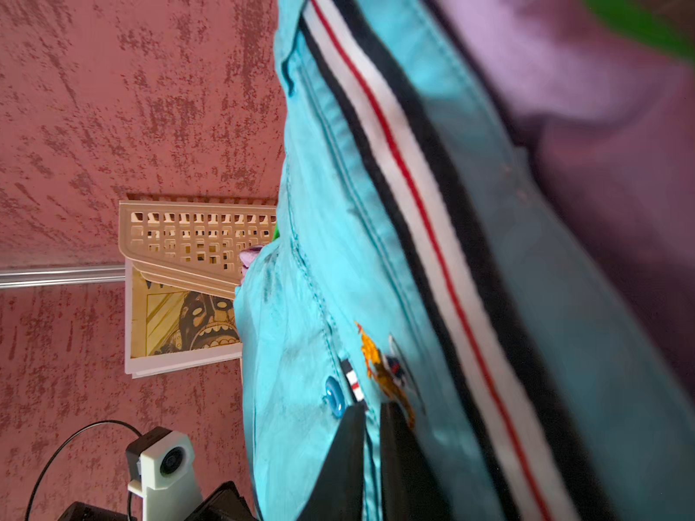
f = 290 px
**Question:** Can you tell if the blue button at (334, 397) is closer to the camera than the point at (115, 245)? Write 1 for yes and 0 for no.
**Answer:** 1

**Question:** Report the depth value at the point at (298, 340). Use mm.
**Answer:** 190 mm.

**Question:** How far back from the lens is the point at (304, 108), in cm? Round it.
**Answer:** 9 cm.

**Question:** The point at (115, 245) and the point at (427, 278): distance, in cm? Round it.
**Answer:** 79 cm.

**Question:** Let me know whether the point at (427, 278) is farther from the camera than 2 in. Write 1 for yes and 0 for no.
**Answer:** 1

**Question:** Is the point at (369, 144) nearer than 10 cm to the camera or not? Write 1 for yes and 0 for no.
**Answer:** 1

